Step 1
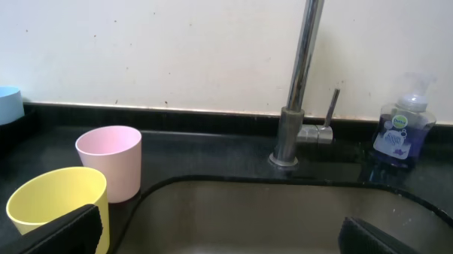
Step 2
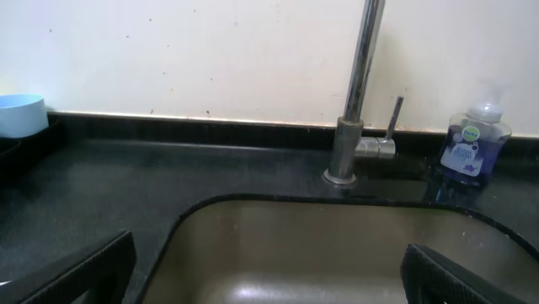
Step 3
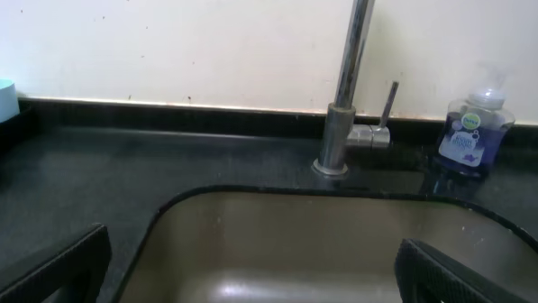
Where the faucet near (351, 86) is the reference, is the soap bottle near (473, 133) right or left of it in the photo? right
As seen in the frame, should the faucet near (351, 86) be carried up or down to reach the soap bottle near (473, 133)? down
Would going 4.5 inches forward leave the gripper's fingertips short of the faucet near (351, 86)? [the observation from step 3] yes
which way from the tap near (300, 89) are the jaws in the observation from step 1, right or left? left
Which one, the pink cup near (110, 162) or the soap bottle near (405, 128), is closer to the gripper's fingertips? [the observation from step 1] the pink cup
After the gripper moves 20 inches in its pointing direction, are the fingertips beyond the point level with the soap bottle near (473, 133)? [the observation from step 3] yes
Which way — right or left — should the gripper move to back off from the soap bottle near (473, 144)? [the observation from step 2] left
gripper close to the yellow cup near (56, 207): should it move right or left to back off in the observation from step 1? right
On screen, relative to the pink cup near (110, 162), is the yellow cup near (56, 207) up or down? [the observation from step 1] down
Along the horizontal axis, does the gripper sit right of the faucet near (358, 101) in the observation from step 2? no
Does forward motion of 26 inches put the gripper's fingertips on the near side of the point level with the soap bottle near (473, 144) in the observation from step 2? no
